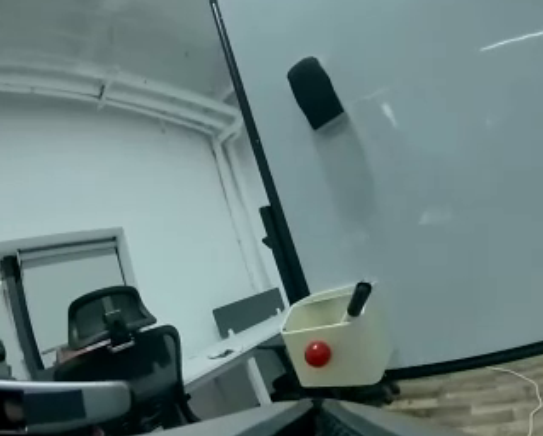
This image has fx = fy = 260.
depth to the whiteboard marker at pixel (358, 298) = 0.240 m
the point at (332, 341) z distance from camera = 0.259 m
depth of the point at (208, 300) = 2.152 m
the whiteboard marker at pixel (358, 298) to the point at (324, 332) dist = 0.063 m
the point at (164, 157) distance from the point at (285, 191) = 2.338 m
the point at (324, 332) camera range = 0.266 m
